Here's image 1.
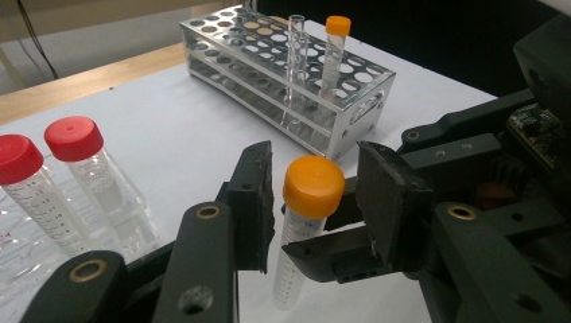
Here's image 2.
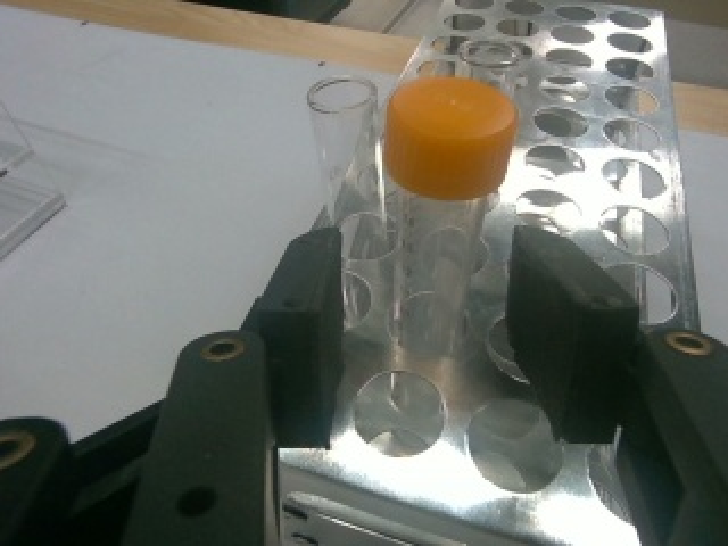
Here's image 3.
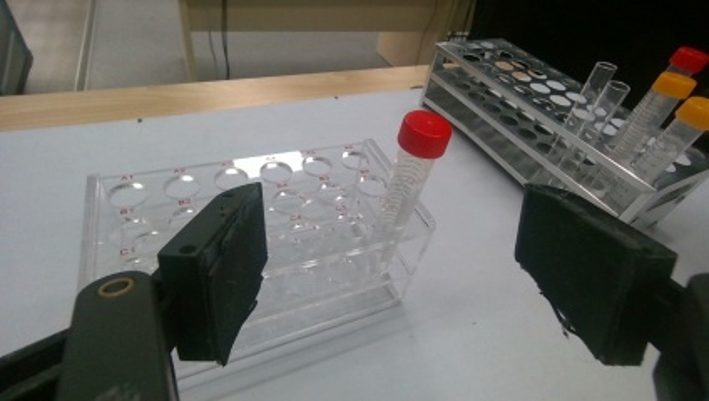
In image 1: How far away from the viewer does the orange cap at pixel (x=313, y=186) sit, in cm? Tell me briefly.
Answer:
The camera is 9.5 centimeters from the orange cap at pixel (x=313, y=186).
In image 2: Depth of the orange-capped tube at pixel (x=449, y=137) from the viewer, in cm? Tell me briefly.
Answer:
That's 7.2 centimeters.
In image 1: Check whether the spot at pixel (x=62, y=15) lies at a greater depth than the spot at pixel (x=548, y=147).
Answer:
Yes.
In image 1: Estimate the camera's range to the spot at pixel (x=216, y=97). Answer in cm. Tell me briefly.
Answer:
37.5 centimeters, roughly.
